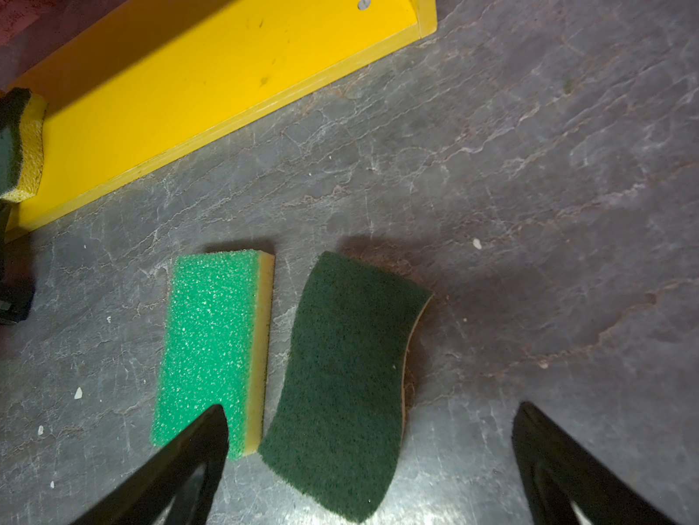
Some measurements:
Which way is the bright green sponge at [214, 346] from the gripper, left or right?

left

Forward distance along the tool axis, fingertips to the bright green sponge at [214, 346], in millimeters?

79

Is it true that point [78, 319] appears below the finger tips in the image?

no

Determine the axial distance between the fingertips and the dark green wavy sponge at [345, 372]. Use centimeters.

4.7

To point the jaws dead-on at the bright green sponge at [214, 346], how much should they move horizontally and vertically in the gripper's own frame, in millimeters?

left: 91, down: 42

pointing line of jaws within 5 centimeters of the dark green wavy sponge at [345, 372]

yes

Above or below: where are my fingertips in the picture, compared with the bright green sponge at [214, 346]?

below

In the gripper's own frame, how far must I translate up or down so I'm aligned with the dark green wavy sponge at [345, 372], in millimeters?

down: 29

